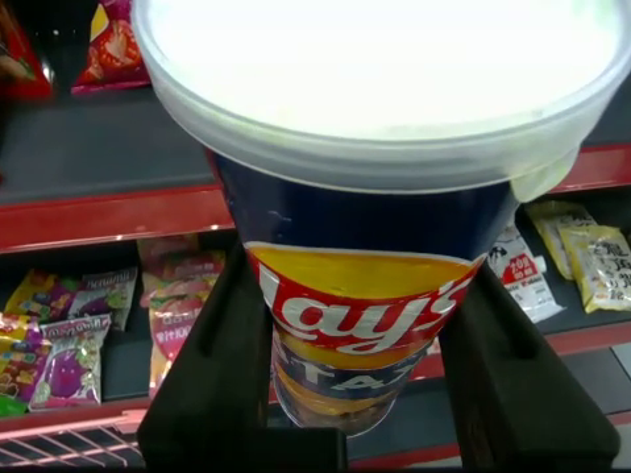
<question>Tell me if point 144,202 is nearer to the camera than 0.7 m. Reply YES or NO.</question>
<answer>YES</answer>
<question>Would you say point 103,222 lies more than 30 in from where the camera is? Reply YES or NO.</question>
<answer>NO</answer>
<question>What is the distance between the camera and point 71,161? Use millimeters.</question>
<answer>The camera is 380 mm from point 71,161.</answer>
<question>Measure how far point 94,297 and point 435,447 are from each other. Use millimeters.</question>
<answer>Just about 806 mm.</answer>
